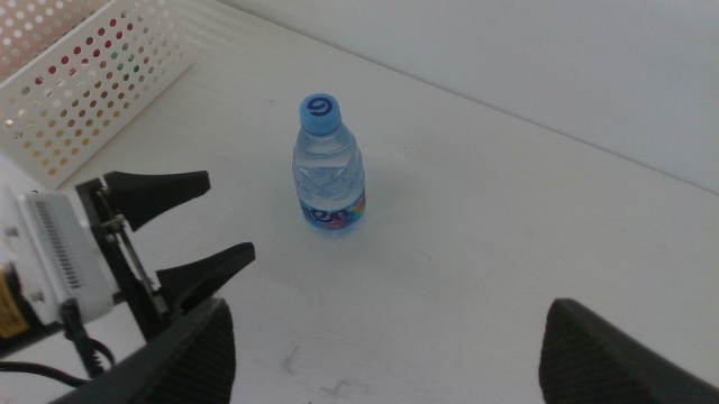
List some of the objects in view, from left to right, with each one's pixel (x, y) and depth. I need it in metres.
- white perforated plastic basket: [80, 71], 0.511 m
- clear plastic water bottle: [329, 177], 0.446 m

